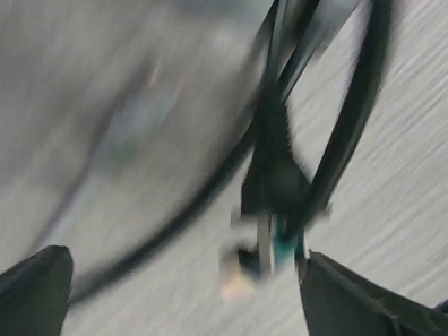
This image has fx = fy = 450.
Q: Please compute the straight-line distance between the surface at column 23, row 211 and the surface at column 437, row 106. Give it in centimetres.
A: About 17.0 centimetres
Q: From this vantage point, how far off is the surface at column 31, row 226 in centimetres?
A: About 16.8 centimetres
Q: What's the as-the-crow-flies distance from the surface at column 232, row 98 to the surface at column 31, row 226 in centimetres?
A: About 9.2 centimetres
